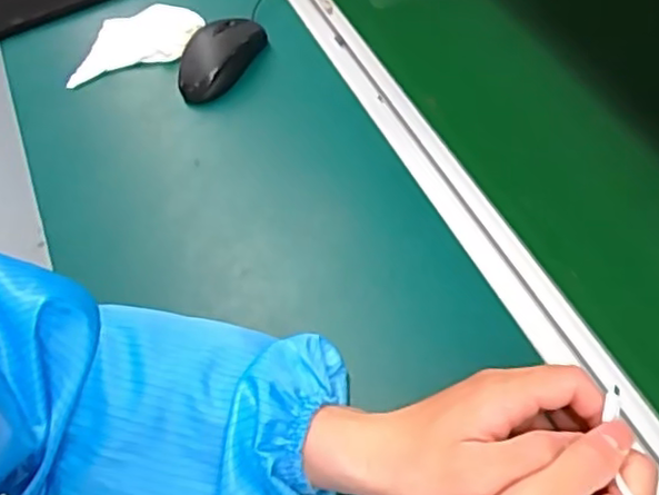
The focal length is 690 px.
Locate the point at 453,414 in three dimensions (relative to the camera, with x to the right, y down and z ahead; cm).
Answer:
(6.9, 9.2, 38.4)

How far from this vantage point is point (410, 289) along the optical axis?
0.541 meters

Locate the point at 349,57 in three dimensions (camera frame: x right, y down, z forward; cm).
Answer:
(2.1, -19.6, 70.2)

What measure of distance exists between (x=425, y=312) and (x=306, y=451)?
0.164m

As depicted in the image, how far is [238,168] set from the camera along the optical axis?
2.046 feet

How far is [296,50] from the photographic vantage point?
706 millimetres

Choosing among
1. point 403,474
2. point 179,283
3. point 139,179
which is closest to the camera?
point 403,474

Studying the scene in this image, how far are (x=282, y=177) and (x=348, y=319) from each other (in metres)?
0.152

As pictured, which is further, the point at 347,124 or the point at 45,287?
the point at 347,124

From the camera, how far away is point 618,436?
0.364 meters

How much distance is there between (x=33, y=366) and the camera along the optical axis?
421 millimetres

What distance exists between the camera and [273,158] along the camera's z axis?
2.064 ft

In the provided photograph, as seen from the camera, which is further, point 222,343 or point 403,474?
point 222,343

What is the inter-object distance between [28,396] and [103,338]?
52 millimetres

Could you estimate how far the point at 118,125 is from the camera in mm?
684

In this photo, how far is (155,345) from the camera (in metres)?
0.450

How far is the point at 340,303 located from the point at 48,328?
20.8 centimetres

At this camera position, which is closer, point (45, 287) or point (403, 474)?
point (403, 474)

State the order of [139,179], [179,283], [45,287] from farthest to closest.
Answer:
[139,179] > [179,283] > [45,287]

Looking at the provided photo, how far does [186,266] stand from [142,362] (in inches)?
5.40

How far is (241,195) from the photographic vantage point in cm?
60.7

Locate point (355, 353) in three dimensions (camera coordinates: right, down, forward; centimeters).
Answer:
(2.0, 7.8, 51.9)

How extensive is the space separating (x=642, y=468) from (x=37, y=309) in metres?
0.350
